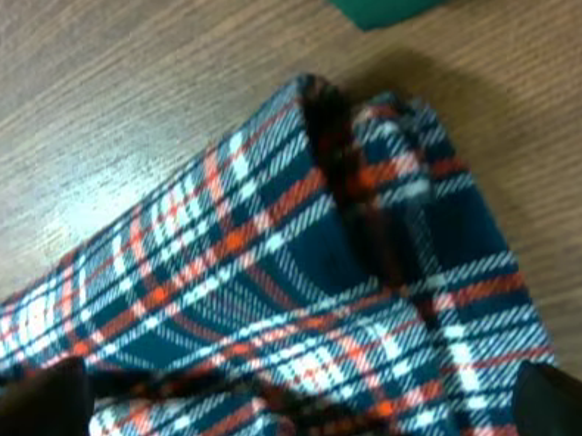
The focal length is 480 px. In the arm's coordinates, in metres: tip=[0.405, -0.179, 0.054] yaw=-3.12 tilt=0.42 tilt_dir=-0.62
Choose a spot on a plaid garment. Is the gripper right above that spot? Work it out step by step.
Plaid garment: at (299, 295)
Going straight down, the gripper lands at: (356, 319)
Gap right in the image: about -0.013 m
Gap up in the image: about 0.007 m
Image right, in the arm's axes = (cos(yaw), sin(yaw)) = (cos(-3.12), sin(-3.12)) = (-1.000, -0.022)
Image up, in the arm's axes = (-sin(yaw), cos(yaw)) = (0.022, -1.000)
Move = gap right * image right + gap up * image up = -0.013 * (-1.000, -0.022) + 0.007 * (0.022, -1.000) = (0.013, -0.007) m
New position = tip + move = (0.405, -0.179) + (0.013, -0.007) = (0.418, -0.186) m
Distance to move = sqrt(0.013^2 + (-0.007)^2) = 0.015 m
Lined up (within 0.02 m)? 0.015 < 0.02, so yes
